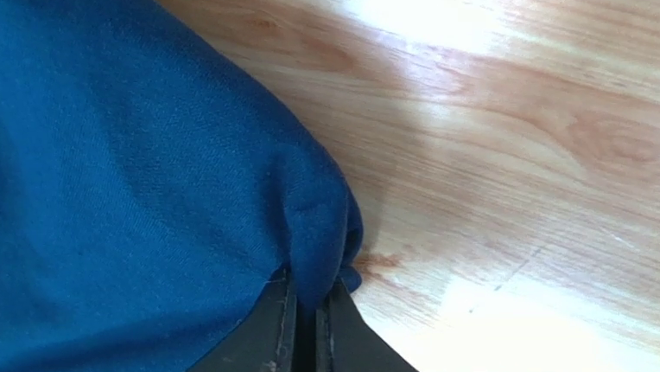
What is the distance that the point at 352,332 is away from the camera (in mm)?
98

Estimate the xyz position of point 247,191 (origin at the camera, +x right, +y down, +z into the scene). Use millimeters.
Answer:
(-22, 2, 146)

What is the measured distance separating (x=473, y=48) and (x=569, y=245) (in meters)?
0.053

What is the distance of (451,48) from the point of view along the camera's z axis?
12.5 cm

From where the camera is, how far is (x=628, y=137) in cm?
11.8

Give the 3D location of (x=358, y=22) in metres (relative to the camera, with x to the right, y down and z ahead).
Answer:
(0.006, -0.038, 0.132)

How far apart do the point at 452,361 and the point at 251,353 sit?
0.335 ft

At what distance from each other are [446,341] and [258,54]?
100mm

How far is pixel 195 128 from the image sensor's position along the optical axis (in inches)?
5.74

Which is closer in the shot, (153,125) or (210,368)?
(210,368)

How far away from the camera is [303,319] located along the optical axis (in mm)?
108

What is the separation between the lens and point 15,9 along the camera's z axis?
149 millimetres

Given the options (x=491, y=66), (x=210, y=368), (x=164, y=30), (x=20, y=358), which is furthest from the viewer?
(x=20, y=358)

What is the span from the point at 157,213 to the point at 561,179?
4.20 inches

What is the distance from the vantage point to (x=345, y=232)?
0.480 feet

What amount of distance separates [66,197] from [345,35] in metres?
0.100

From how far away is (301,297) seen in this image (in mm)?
121

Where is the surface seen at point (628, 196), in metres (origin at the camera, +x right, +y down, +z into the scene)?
(0.066, 0.003, 0.124)

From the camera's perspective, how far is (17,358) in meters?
0.197

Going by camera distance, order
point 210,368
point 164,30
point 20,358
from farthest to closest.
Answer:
1. point 20,358
2. point 164,30
3. point 210,368

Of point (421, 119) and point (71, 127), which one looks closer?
point (421, 119)

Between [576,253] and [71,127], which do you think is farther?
[71,127]

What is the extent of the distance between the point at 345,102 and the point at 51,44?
3.18 inches
